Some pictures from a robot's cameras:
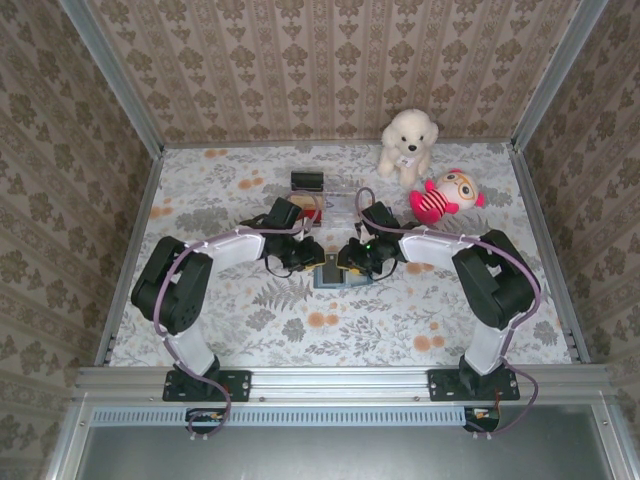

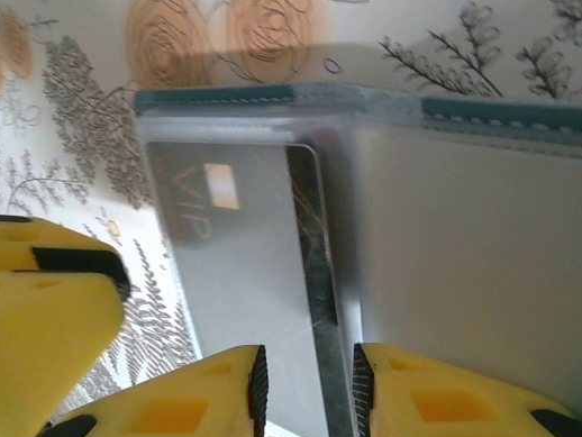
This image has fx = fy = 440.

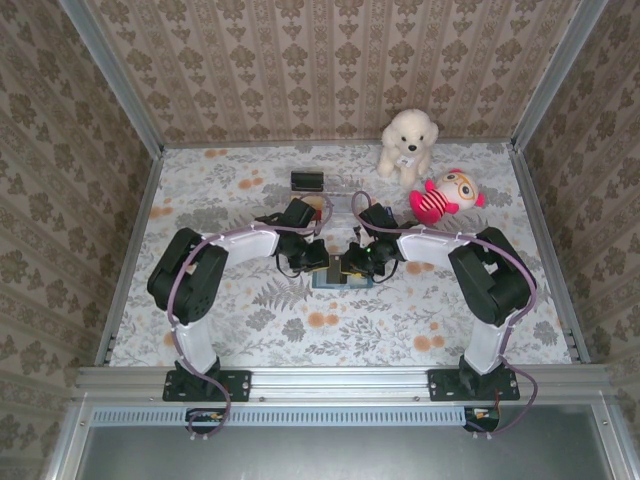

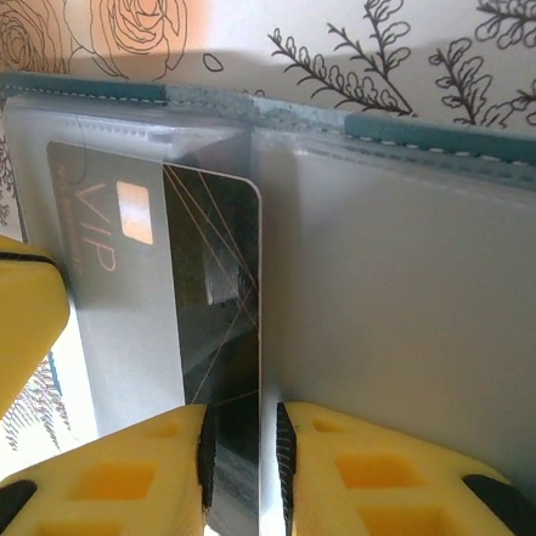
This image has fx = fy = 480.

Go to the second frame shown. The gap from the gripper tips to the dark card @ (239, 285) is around 3.2cm.
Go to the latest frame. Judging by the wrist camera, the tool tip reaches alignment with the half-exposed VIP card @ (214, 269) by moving up.
